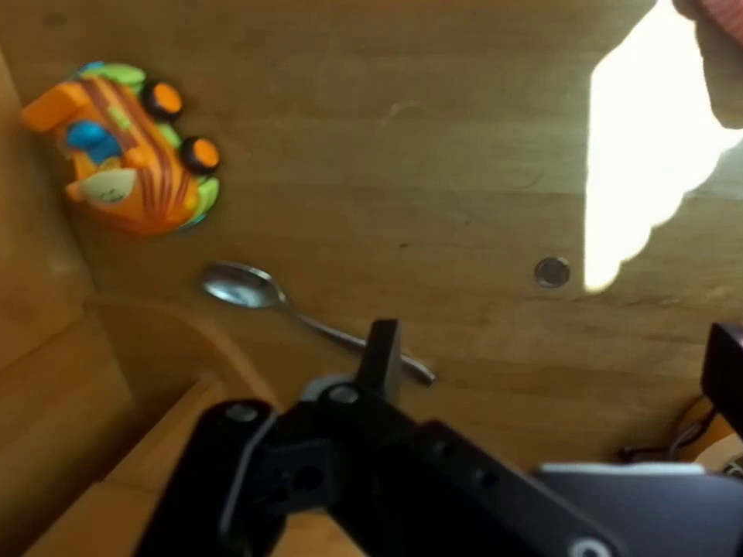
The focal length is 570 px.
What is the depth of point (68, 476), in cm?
47.7
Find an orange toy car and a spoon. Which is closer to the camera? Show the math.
Orange toy car: pixel (145, 184), depth: about 38.0 cm
Spoon: pixel (237, 283), depth: about 45.6 cm
Depths: 38.0 < 45.6
Closer: orange toy car
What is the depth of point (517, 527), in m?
0.073
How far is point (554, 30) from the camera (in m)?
0.339
